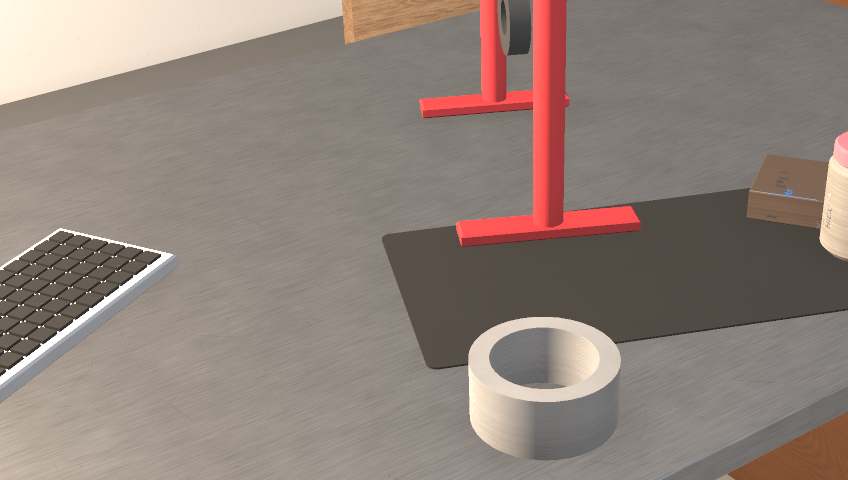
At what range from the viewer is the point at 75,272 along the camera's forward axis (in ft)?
3.527

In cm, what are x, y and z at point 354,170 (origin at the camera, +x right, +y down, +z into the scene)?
(-6.9, -6.9, 126.9)

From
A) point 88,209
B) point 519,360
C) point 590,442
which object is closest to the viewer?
point 590,442

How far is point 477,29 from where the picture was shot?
162.3 cm

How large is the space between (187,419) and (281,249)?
9.92 inches

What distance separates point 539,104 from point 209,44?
10.264 feet

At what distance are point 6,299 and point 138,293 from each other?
0.105 m

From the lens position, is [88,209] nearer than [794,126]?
Yes

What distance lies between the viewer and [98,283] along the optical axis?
1059mm

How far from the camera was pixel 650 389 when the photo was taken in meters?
0.924

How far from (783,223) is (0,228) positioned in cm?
71.5

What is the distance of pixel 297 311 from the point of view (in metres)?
1.038

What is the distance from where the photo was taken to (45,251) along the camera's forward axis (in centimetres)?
111.0

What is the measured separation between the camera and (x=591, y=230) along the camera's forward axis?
3.686 feet

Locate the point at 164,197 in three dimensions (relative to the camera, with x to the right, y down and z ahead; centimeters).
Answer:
(-25.0, -4.1, 123.2)

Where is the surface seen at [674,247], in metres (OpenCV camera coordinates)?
(0.217, 0.006, 1.103)

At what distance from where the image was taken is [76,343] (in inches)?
39.49

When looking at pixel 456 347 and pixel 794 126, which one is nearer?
pixel 456 347

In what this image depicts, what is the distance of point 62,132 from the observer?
54.40 inches

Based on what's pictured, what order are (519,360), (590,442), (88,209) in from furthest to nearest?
(88,209), (519,360), (590,442)

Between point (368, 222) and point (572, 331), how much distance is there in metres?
0.316

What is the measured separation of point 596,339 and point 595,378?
48mm

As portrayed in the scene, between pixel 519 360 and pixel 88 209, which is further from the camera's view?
pixel 88 209
